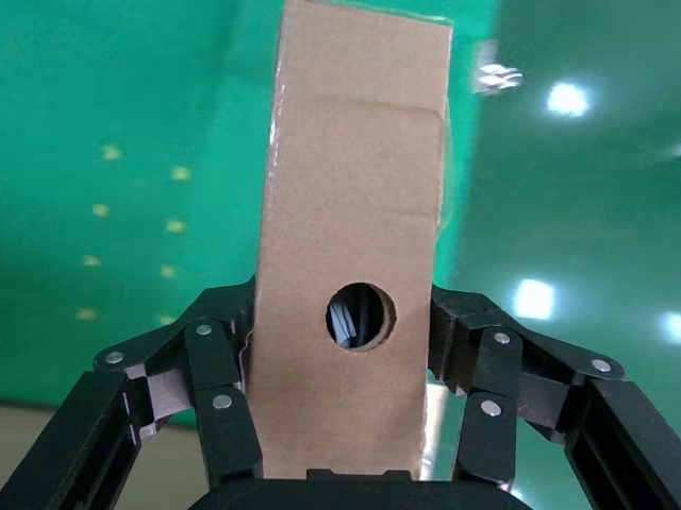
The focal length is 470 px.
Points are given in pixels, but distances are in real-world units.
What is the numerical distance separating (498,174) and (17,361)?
0.619 m

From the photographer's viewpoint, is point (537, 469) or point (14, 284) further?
point (537, 469)

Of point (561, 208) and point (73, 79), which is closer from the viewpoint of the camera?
point (73, 79)

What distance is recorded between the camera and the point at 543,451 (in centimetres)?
65.1

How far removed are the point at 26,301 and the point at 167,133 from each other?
0.226 meters

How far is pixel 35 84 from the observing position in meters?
0.461

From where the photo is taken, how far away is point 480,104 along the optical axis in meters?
0.655

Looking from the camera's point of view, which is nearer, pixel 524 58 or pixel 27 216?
pixel 27 216

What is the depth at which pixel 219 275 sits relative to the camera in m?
0.494

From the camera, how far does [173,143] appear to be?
19.57 inches

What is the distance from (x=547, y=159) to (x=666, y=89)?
26.7 cm

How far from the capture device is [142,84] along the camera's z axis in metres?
0.496

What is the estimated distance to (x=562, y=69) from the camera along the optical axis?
2.313 ft

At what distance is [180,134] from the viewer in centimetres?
50.1

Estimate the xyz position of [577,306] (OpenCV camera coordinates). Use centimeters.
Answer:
(33.5, 7.4, 68.1)

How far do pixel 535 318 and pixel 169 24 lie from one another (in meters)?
0.596

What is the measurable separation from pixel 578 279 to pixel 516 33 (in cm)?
36.5

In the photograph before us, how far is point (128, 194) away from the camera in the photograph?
0.476 meters

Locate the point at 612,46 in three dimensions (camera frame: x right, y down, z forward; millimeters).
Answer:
(415, -321, 739)

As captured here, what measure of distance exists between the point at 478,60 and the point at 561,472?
1.917ft

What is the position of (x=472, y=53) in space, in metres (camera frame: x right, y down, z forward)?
(0.182, -0.280, 0.658)
